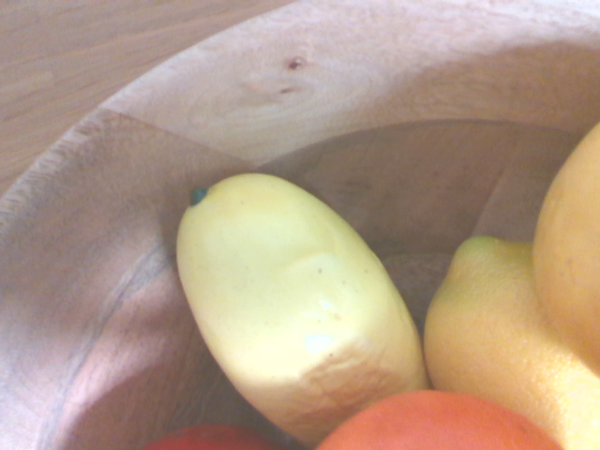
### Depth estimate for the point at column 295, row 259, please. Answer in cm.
14.9 cm

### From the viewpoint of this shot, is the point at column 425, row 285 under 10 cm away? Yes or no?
no

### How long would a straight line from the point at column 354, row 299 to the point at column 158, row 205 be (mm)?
68 mm

